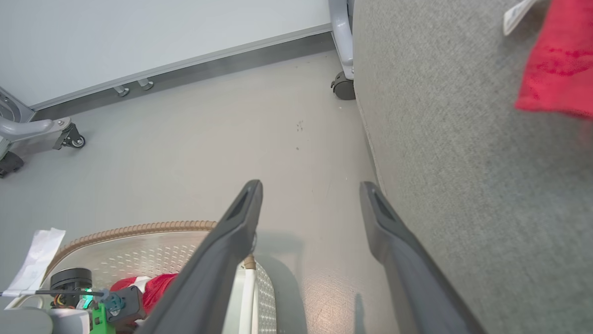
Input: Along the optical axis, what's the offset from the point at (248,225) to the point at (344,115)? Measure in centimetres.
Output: 43.3
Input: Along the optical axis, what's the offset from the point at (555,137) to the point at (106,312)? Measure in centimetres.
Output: 16.3
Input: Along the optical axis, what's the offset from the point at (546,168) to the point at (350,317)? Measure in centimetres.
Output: 24.5
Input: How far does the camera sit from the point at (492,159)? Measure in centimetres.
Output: 10.3
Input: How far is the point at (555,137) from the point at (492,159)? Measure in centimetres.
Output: 2.4
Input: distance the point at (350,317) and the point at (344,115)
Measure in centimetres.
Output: 36.9
